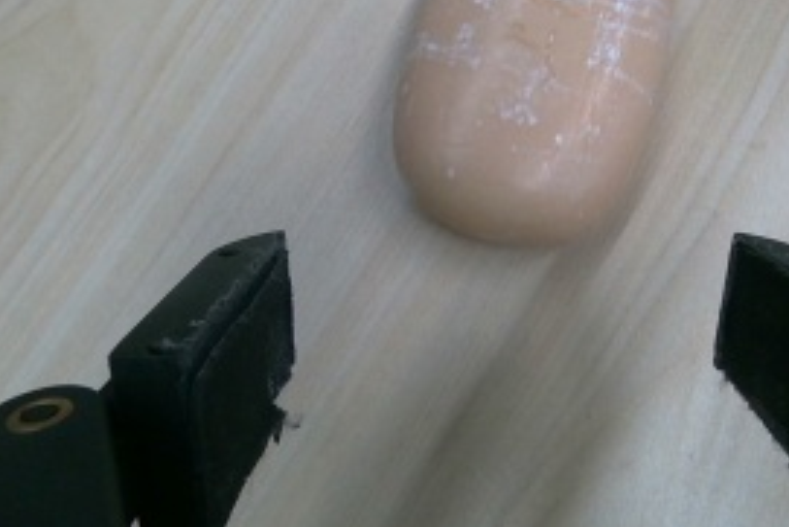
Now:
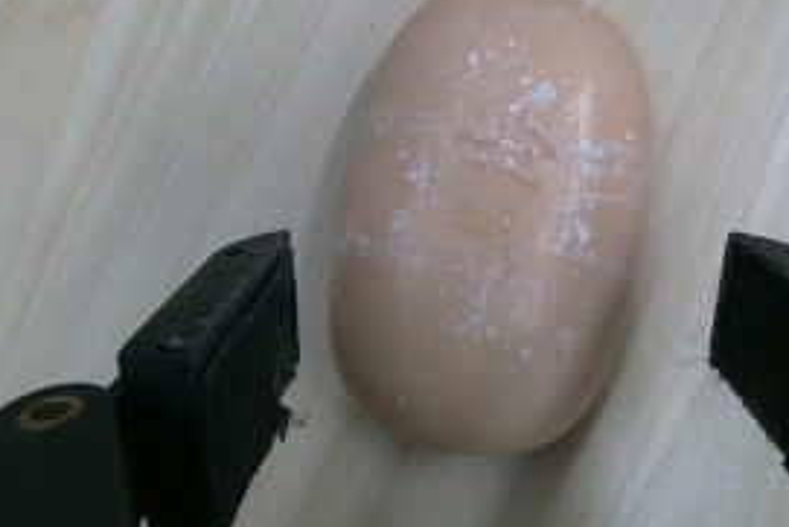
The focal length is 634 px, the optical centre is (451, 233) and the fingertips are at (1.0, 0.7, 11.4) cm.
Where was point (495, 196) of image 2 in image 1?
[544, 18]
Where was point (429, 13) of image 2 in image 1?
out of view
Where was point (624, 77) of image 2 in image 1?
out of view
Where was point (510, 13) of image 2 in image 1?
out of view
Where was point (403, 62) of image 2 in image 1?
out of view
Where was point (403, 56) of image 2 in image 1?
out of view
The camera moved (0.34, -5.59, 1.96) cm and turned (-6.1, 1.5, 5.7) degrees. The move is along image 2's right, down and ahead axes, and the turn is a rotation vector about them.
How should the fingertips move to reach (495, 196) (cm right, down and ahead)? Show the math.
Same point in image 1: (544, 18)
Lens distortion: small
Corrected for the turn = (544, 18) rotated by (6.1, -1.5, -5.7) degrees = (505, -67)
Shift in y = -67 − 196 = -263 px
Pixels from centre = -67 − 233 = -300 px
Depth = (focal length × move down − pixels from centre × move ahead) / shift = (634 × (-5.59) − (-300) × 1.96) / (-263) = (-3544.06 − (-588)) / (-263) = -2956.06 / (-263) = 11.2 cm
Right of the camera = (x − centre x) × depth / focal length = (495 − 451) × 11.2 / 634 = 0.8 cm
Down from the camera = (y − centre y) × depth / focal length = (196 − 233) × 11.2 / 634 = -0.7 cm
Offset = (right, down, depth) − fingertips = (0.8, -0.7, 11.2) − (1.0, 0.7, 11.4) = (-0.2, -1.4, -0.2) cm
Would the fingertips close on that exact spot? maybe
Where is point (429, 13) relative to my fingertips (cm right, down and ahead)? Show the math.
Same point in image 1: out of view, so can't triangulate
Depth ≈ 12.4 cm
Right of the camera = (x − centre x) × depth / focal length = (429 − 451) × 12.4 / 634 = -0.4 cm
Down from the camera = (y − centre y) × depth / focal length = (13 − 233) × 12.4 / 634 = -4.3 cm
Offset = (right, down, depth) − fingertips = (-0.4, -4.3, 12.4) − (1.0, 0.7, 11.4) = (-1.4, -5.0, 1.0) cm
Would the fingertips close on that exact spot? no
